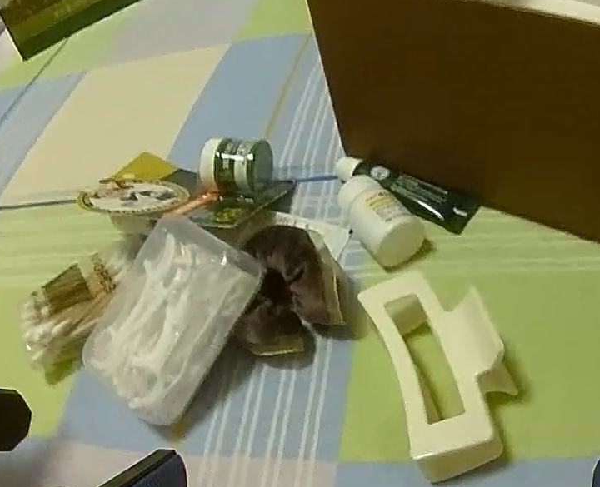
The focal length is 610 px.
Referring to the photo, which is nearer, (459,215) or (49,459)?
(49,459)

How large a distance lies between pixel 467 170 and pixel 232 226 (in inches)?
4.73

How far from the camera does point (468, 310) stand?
0.23 meters

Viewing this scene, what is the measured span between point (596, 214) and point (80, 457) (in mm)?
271

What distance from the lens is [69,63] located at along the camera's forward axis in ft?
1.85

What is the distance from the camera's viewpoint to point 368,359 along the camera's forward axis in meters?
0.27

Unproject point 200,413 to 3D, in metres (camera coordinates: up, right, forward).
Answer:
(-0.076, -0.046, 0.274)

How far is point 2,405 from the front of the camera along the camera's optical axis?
6.68 inches

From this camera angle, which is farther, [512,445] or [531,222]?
[531,222]

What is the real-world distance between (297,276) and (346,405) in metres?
0.06

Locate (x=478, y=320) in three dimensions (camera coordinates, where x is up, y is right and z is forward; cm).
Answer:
(-2.9, 6.7, 22.7)

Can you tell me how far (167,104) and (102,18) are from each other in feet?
0.77

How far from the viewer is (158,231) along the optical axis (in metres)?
0.28

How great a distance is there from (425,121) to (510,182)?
5.1 centimetres

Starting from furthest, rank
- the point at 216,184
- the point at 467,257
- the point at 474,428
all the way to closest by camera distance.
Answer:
the point at 216,184, the point at 467,257, the point at 474,428

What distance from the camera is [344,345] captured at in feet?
0.92

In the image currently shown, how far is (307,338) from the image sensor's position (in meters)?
0.29

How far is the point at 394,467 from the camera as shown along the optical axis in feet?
0.76

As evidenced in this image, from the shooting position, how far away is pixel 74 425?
0.29 metres

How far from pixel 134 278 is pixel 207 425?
7.5 centimetres

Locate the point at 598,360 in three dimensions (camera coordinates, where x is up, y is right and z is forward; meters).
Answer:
(-0.048, 0.126, 0.240)

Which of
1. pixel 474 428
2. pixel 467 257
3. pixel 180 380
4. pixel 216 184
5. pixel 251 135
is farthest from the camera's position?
pixel 251 135
